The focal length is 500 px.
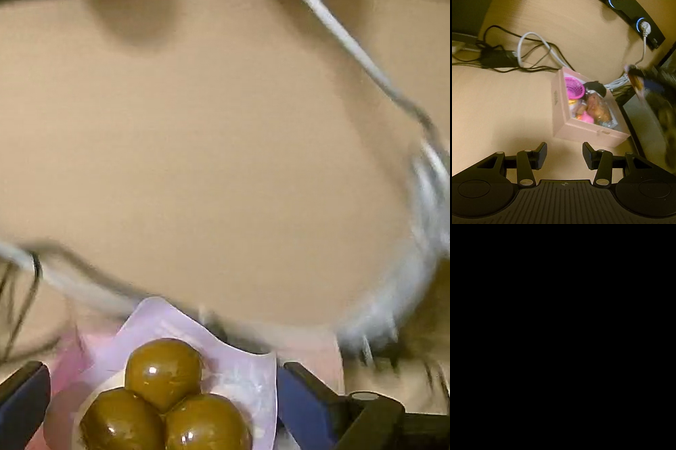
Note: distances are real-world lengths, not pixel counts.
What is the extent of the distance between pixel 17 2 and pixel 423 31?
28.0cm

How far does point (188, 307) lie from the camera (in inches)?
16.31

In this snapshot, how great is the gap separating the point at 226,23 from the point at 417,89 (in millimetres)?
137

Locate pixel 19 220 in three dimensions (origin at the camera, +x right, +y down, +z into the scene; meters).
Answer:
(-0.169, -0.005, 0.390)

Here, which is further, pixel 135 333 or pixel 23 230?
pixel 23 230

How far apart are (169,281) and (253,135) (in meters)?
0.14

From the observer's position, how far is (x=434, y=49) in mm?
306

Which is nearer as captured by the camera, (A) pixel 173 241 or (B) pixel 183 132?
(B) pixel 183 132

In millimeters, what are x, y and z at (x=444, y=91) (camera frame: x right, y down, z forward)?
(154, -93, 318)

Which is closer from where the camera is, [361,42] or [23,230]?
[361,42]

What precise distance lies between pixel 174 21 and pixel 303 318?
0.828 ft

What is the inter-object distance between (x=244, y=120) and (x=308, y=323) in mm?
177

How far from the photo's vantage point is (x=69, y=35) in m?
0.32

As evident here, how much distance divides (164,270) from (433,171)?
0.22 meters

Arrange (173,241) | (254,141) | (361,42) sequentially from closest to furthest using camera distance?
1. (361,42)
2. (254,141)
3. (173,241)

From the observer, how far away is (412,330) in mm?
381

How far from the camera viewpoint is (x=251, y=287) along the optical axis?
0.40 meters

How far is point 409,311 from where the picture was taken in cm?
36.4

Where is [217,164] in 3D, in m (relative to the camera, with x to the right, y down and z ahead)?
(-0.005, -0.043, 0.358)

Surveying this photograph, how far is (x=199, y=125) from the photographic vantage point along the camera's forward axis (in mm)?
346

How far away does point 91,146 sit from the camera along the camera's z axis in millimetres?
358

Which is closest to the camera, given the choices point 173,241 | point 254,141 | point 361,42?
point 361,42

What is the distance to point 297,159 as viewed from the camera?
0.35m
